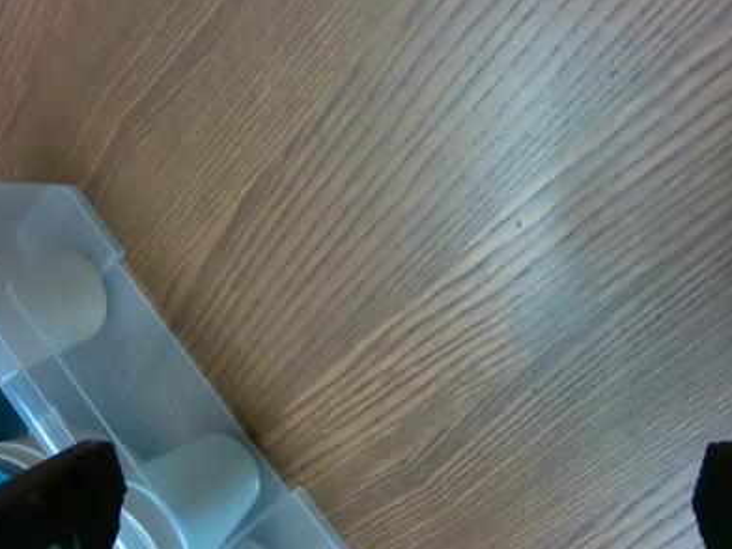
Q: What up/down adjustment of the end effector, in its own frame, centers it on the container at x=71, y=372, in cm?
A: Down by 12.7cm
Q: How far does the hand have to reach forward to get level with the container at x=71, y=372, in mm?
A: 203mm
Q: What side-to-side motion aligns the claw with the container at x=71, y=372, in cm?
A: Left by 18.3cm
